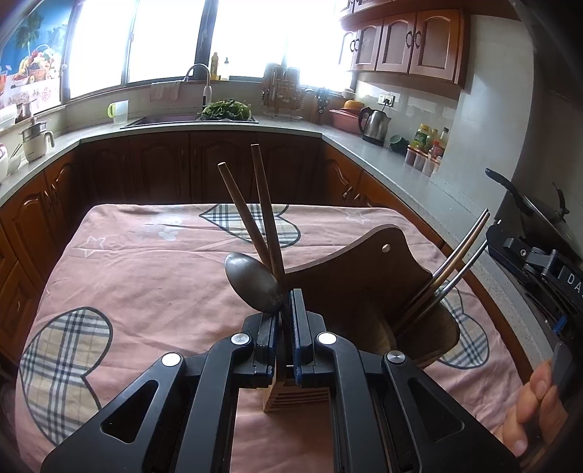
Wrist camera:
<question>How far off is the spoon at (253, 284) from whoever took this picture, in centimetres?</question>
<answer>10.0cm</answer>
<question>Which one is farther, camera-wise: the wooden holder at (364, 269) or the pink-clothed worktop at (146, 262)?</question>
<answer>the pink-clothed worktop</answer>
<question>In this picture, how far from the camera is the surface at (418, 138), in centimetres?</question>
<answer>100.1cm</answer>
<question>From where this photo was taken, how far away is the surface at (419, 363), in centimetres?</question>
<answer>12.8cm</answer>
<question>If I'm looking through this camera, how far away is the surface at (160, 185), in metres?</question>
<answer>1.132m</answer>
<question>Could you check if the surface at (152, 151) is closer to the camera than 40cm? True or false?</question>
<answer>false</answer>
